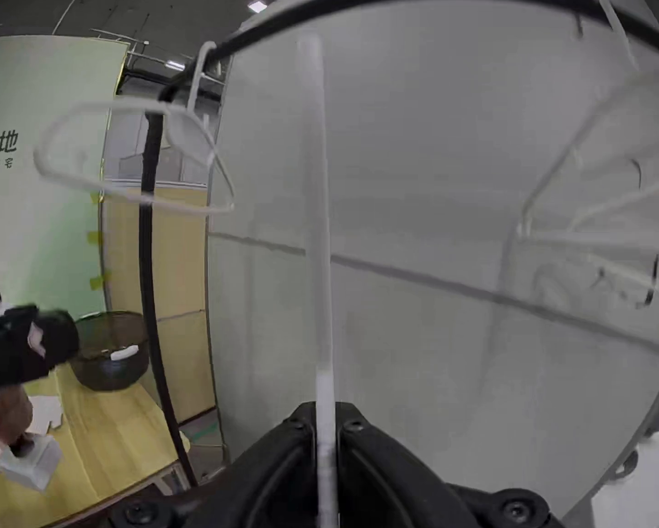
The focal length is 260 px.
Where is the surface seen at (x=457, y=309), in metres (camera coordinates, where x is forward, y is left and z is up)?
(0.343, -0.184, -0.062)

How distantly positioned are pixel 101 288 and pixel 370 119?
3.879 feet

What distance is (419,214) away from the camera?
370 mm

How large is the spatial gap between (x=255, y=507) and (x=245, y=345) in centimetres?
67.4

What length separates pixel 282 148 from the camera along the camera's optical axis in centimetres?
52.3

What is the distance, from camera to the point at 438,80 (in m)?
0.326

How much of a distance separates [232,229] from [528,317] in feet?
2.140

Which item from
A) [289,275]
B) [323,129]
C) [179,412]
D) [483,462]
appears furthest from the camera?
[179,412]

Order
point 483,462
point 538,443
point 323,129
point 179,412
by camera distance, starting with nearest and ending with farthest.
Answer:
point 538,443 < point 483,462 < point 323,129 < point 179,412

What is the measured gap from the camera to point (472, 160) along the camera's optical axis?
318mm

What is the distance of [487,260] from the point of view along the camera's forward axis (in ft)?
1.037

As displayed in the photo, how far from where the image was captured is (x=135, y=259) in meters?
0.997

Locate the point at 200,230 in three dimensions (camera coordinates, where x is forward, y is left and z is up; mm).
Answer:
(1328, 710, 197)

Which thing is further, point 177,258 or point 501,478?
point 177,258

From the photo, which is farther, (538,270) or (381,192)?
(381,192)

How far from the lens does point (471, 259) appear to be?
329 mm

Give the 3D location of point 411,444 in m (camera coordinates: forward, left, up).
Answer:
(0.387, -0.154, -0.329)

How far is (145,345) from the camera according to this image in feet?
2.213

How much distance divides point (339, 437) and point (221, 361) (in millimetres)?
807

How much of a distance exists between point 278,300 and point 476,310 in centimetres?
39.9

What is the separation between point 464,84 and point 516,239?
9.68 inches

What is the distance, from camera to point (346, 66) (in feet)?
1.362

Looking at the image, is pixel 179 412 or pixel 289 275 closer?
pixel 289 275
